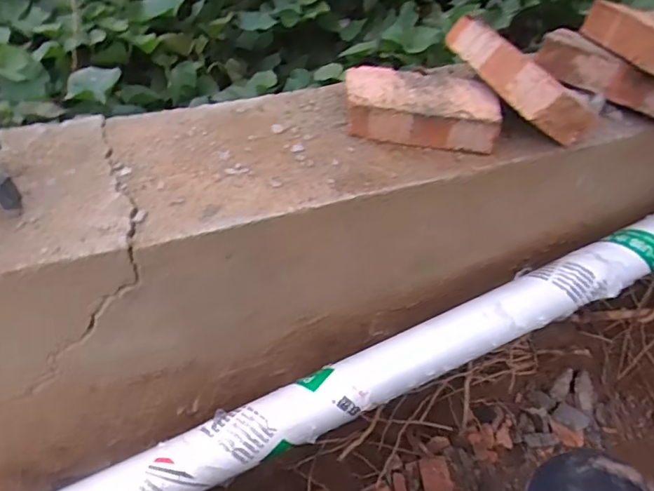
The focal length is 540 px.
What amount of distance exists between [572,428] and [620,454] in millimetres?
151

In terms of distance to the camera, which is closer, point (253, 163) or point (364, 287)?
point (253, 163)

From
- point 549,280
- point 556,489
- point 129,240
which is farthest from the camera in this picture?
point 549,280

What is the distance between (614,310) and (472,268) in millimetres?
396

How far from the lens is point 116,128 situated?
0.69 m

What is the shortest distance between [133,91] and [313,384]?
0.74 m

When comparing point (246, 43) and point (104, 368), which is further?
point (246, 43)

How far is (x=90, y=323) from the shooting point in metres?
0.61

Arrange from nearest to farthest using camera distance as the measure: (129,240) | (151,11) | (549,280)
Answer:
(129,240) → (549,280) → (151,11)

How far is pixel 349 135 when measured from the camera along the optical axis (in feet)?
2.34

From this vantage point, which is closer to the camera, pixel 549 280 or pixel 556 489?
pixel 556 489

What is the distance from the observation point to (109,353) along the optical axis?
650 mm

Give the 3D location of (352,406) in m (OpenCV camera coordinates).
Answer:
(0.033, 0.206, 0.688)

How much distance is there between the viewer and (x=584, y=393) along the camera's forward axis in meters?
1.14

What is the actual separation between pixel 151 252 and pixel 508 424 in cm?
83.3

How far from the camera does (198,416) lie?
0.81 metres

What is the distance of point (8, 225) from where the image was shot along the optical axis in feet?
1.82

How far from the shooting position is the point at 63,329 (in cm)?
60.1

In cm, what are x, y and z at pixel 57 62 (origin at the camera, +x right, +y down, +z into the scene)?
(-57.5, -39.2, 114.7)

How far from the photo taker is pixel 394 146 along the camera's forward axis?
697 millimetres

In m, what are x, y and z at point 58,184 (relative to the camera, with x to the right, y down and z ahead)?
(-0.304, -0.069, 0.608)

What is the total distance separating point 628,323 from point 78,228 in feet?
3.26

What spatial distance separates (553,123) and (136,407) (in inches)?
26.03
